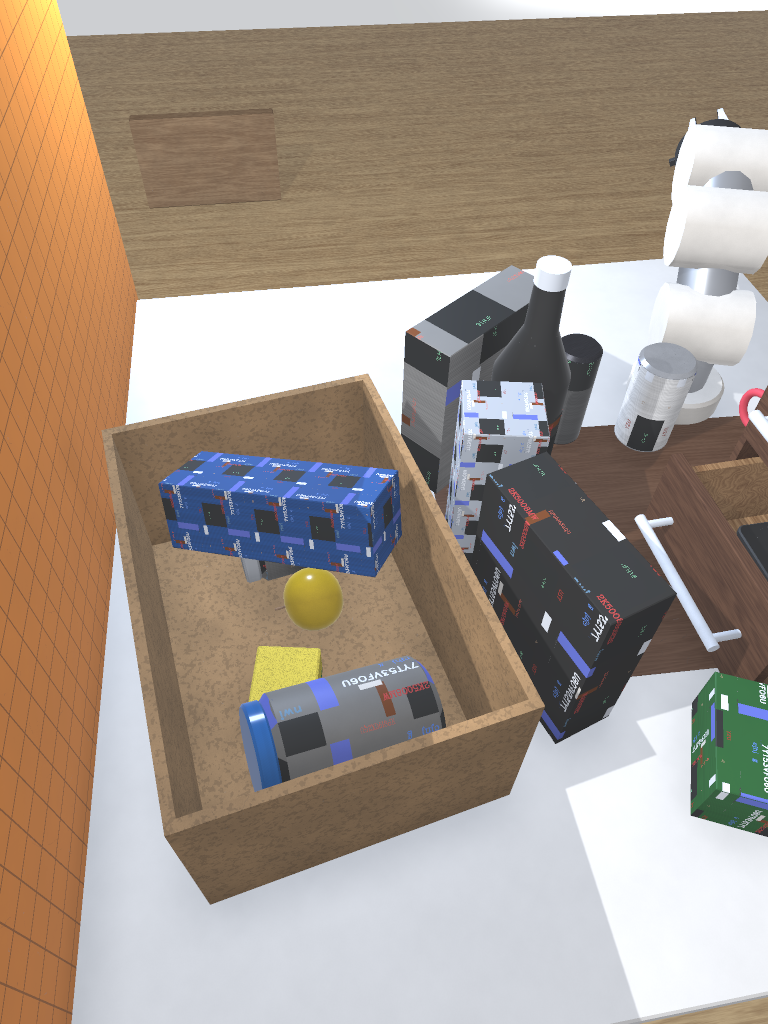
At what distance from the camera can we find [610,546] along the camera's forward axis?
55.8 centimetres

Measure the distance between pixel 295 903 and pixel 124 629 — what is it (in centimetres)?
31.3

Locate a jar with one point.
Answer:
[337,719]

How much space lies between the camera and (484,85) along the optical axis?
148.61 inches

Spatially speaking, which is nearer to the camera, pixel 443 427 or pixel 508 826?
pixel 508 826

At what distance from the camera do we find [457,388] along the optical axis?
0.758m

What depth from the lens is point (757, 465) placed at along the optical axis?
2.494ft

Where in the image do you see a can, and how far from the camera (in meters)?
(655, 396), 0.845 meters

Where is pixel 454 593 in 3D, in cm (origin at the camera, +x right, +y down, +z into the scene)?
(5.9, 6.8, 61.7)

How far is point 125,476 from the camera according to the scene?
0.704 metres

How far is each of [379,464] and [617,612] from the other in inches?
12.32

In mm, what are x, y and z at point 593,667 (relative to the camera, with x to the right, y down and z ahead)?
(160, 118, 561)

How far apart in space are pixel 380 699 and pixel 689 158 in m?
0.720

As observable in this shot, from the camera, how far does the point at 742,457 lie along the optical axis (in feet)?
2.522

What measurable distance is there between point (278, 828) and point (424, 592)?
27.1 cm

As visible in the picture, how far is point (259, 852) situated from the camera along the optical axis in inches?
20.79

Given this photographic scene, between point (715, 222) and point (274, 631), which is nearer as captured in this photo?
point (274, 631)

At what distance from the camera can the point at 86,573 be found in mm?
690

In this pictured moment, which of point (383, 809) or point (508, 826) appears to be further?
point (508, 826)
